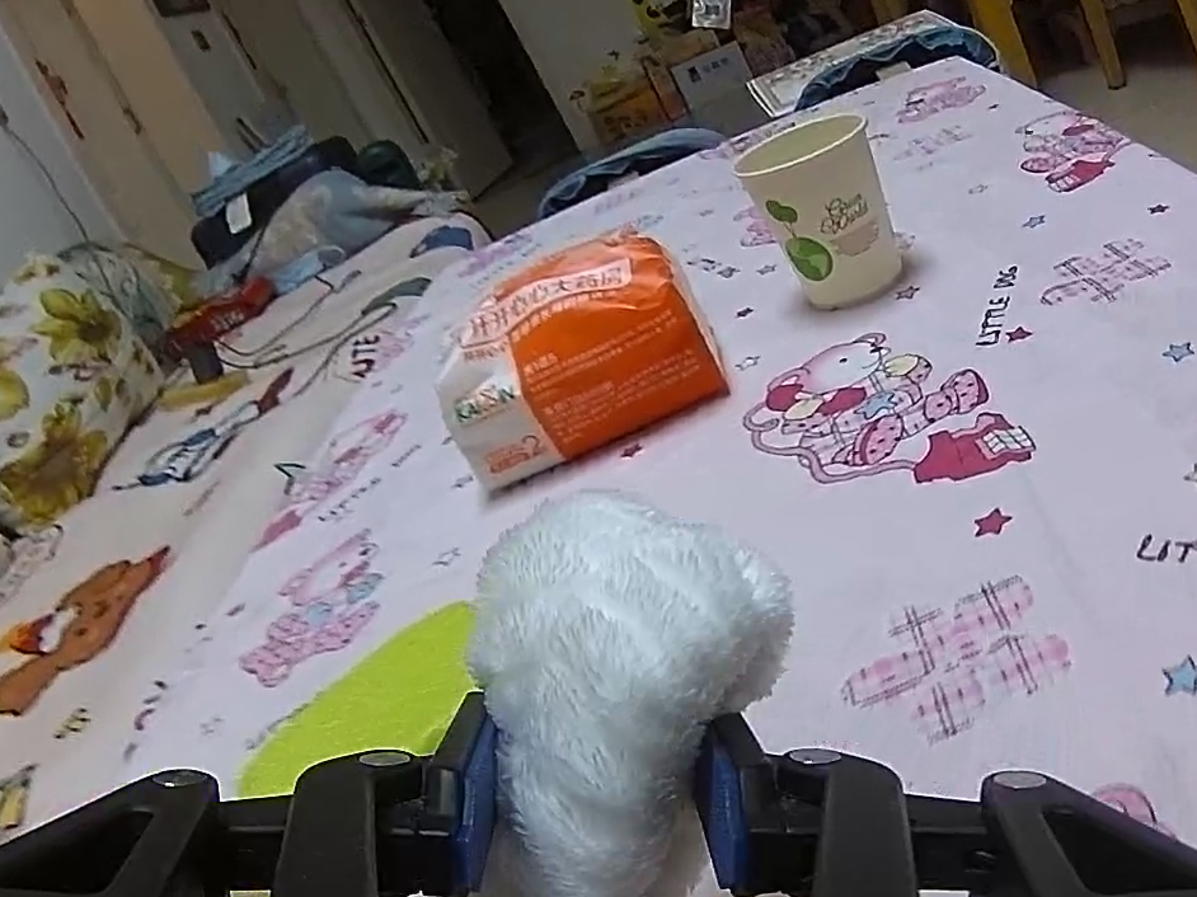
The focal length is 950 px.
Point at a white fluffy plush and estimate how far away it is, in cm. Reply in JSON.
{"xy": [574, 695], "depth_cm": 10.7}
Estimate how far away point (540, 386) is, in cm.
35.1
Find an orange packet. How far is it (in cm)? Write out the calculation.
Position in the image: (588, 346)
Endpoints: (442, 408), (692, 300)
Size in pixels = sqrt((692 - 442)^2 + (408 - 300)^2) = 272 px
Physical size ≈ 10.3 cm
Depth = focal length * physical size / size in pixels = 950 * 10.3 / 272 = 36.0 cm
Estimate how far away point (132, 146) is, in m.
2.245
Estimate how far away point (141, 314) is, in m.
1.434
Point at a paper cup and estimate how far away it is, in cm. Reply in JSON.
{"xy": [808, 179], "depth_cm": 34.5}
